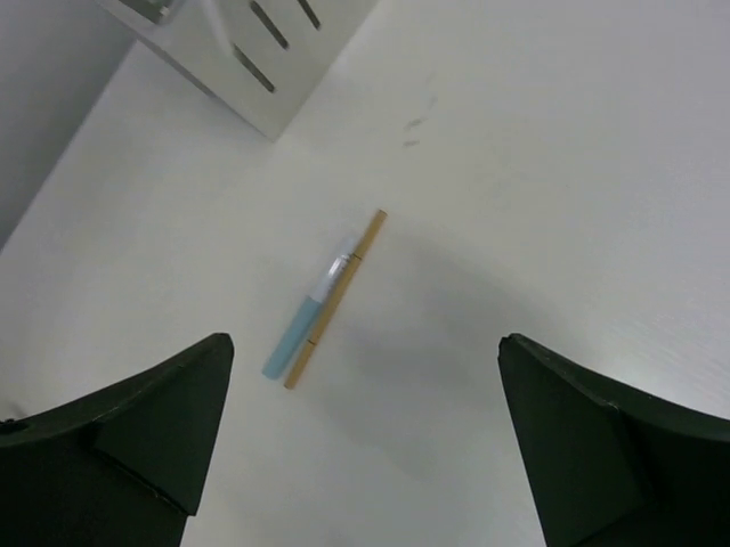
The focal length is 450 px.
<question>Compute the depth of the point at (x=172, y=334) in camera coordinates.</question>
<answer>39.2 cm</answer>
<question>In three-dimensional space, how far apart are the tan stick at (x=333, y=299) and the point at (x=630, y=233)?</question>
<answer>20.7 cm</answer>
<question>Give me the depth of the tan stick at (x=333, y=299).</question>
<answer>34.2 cm</answer>
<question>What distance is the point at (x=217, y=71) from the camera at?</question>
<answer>31.3 cm</answer>
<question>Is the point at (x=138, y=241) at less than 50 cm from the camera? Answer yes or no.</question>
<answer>yes</answer>
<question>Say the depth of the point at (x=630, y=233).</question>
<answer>28.3 cm</answer>
